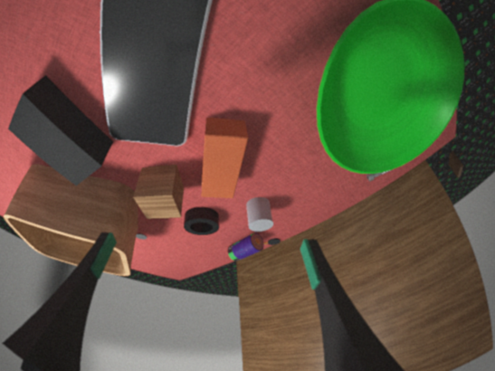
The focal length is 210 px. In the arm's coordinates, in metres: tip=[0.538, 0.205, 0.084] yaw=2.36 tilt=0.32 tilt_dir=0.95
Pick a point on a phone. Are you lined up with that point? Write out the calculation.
Phone: at (152, 52)
Spot straight below the gripper: (208, 114)
Error right in the image ≈ -0.038 m
Error up in the image ≈ 0.061 m
Image right, in the arm's axes = (cos(yaw), sin(yaw)) = (cos(2.36), sin(2.36)) = (-0.710, 0.704)
Image up, in the arm's axes = (-sin(yaw), cos(yaw)) = (-0.704, -0.710)
Move = error right × image right + error up × image up = -0.038 × (-0.710, 0.704) + 0.061 × (-0.704, -0.710) = (-0.016, -0.070) m
Goal = tip + move = (0.538, 0.205) + (-0.016, -0.070) = (0.522, 0.135) m
Distance to move = √((-0.016)² + (-0.070)²) = 0.072 m
Lined up (within 0.02 m)? 0.072 ≥ 0.02, so no
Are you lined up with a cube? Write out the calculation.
Cube: at (159, 192)
Spot straight below the gripper: (208, 114)
Error right in the image ≈ -0.050 m
Error up in the image ≈ -0.061 m
Image right, in the arm's axes = (cos(yaw), sin(yaw)) = (cos(2.36), sin(2.36)) = (-0.710, 0.704)
Image up, in the arm's axes = (-sin(yaw), cos(yaw)) = (-0.704, -0.710)
Move = error right × image right + error up × image up = -0.050 × (-0.710, 0.704) + (-0.061) × (-0.704, -0.710) = (0.078, 0.008) m
Goal = tip + move = (0.538, 0.205) + (0.078, 0.008) = (0.616, 0.213) m
Distance to move = √(0.078² + 0.008²) = 0.078 m
Lined up (within 0.02 m)? 0.078 ≥ 0.02, so no
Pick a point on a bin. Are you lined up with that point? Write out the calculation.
Bin: at (74, 216)
Spot straight below the gripper: (208, 114)
Error right in the image ≈ -0.152 m
Error up in the image ≈ -0.072 m
Image right, in the arm's axes = (cos(yaw), sin(yaw)) = (cos(2.36), sin(2.36)) = (-0.710, 0.704)
Image up, in the arm's axes = (-sin(yaw), cos(yaw)) = (-0.704, -0.710)
Move = error right × image right + error up × image up = -0.152 × (-0.710, 0.704) + (-0.072) × (-0.704, -0.710) = (0.159, -0.056) m
Goal = tip + move = (0.538, 0.205) + (0.159, -0.056) = (0.697, 0.149) m
Distance to move = √(0.159² + (-0.056)²) = 0.169 m
Lined up (within 0.02 m)? 0.169 ≥ 0.02, so no
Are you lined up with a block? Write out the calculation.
Block: at (223, 156)
Spot straight below the gripper: (208, 114)
Error right in the image ≈ 0.012 m
Error up in the image ≈ -0.026 m
Image right, in the arm's axes = (cos(yaw), sin(yaw)) = (cos(2.36), sin(2.36)) = (-0.710, 0.704)
Image up, in the arm's axes = (-sin(yaw), cos(yaw)) = (-0.704, -0.710)
Move = error right × image right + error up × image up = 0.012 × (-0.710, 0.704) + (-0.026) × (-0.704, -0.710) = (0.010, 0.027) m
Goal = tip + move = (0.538, 0.205) + (0.010, 0.027) = (0.548, 0.232) m
Distance to move = √(0.010² + 0.027²) = 0.029 m
Lined up (within 0.02 m)? 0.029 ≥ 0.02, so no
